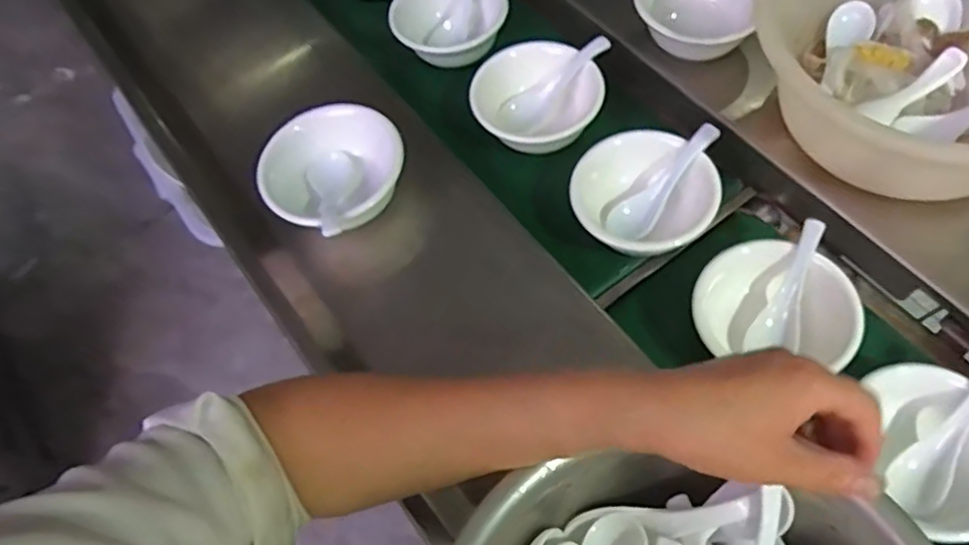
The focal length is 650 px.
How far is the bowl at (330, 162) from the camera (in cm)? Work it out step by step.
Edge pixels: (256, 167), (403, 167)
Actual size ≈ 11.9 cm
Size in the image = 403 − 256 = 147 px
Distance = focal length × actual size ÷ size in the image = 650 × 11.9 ÷ 147 = 52.6 cm
